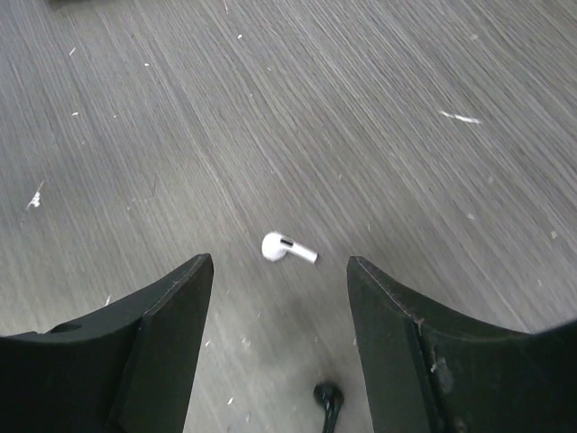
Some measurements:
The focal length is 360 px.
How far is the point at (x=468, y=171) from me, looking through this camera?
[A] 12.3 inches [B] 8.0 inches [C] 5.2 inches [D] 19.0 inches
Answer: B
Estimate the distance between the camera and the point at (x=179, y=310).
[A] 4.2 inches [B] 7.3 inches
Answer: A
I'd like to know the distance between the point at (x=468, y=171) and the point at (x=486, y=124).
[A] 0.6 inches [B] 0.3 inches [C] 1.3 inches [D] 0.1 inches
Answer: C
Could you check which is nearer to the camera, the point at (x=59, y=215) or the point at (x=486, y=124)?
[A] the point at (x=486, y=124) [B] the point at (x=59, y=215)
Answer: A
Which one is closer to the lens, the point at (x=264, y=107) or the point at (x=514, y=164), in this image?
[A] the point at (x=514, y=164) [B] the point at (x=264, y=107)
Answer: A
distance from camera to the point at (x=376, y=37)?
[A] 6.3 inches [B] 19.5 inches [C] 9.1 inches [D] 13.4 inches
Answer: C
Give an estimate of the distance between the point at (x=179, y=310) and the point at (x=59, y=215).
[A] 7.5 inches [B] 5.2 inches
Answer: A
